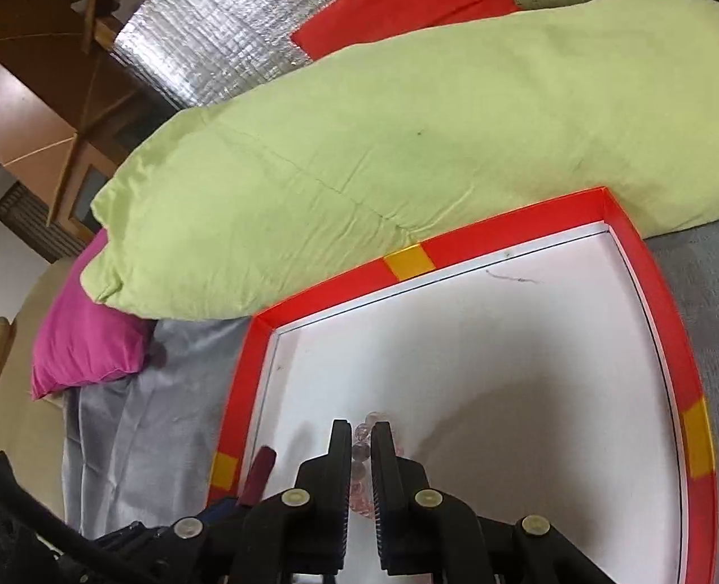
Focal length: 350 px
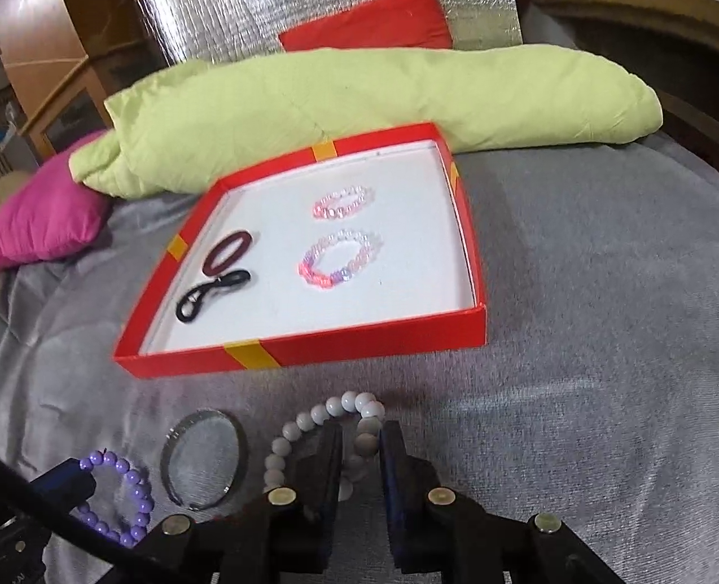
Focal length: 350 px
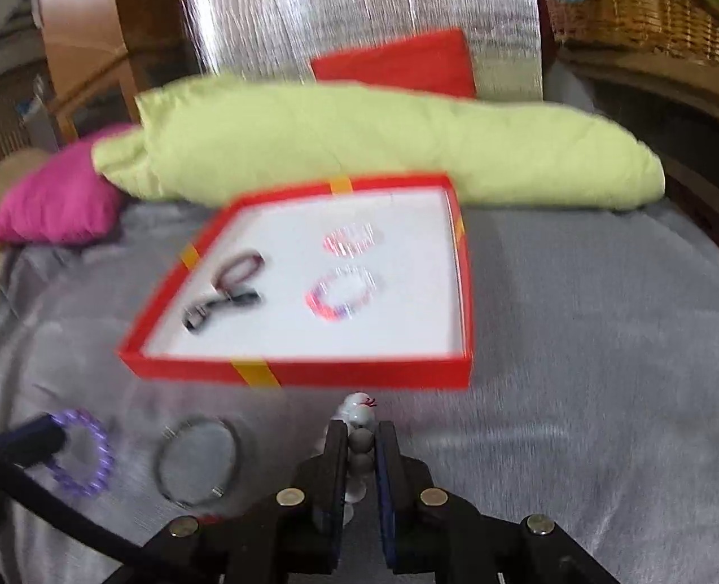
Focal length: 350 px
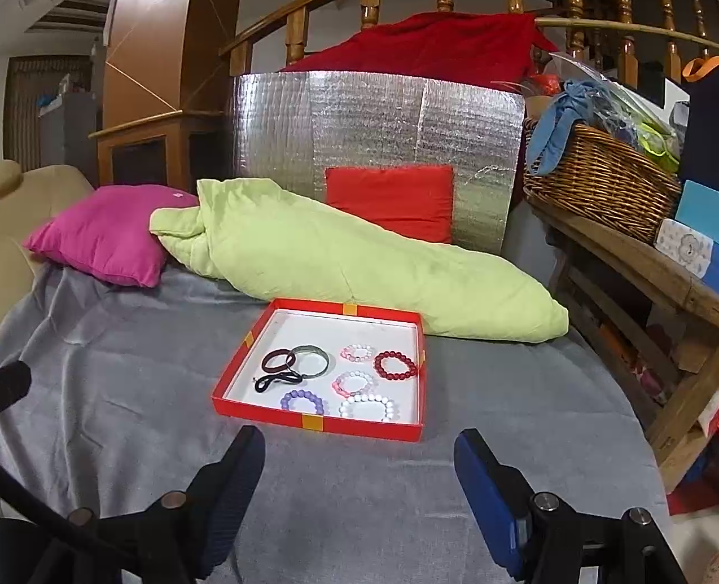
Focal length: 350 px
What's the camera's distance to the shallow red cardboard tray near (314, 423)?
Roughly 38.8 cm.

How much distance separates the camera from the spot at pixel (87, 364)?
It's roughly 45.5 cm from the lens.

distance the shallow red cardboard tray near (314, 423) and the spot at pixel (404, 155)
95.9 cm or so.

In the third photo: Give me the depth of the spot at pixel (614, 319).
Maybe 21.9 cm.

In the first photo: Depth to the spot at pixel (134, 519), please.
The depth is 28.4 cm.

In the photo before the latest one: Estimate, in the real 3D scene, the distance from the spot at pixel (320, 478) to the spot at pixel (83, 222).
Close to 66.0 cm.

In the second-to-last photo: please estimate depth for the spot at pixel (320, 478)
Maybe 8.3 cm.

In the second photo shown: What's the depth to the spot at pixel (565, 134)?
30.4 cm or so.

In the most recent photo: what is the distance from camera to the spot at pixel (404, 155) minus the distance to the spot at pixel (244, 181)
The spot at pixel (404, 155) is 34.5 cm farther back.

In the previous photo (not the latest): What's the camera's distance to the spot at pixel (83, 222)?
The depth is 47.8 cm.

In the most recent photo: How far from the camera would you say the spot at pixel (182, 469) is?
Close to 31.7 cm.

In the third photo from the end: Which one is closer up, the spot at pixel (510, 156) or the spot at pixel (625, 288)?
The spot at pixel (625, 288) is closest.

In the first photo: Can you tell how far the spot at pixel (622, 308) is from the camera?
I'd estimate 12.9 cm.

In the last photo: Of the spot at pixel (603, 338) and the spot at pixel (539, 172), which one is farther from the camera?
The spot at pixel (603, 338) is further.

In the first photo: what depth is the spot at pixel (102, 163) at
It's about 64.0 cm away.

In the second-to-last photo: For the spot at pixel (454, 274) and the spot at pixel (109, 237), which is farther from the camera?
The spot at pixel (109, 237) is the more distant one.

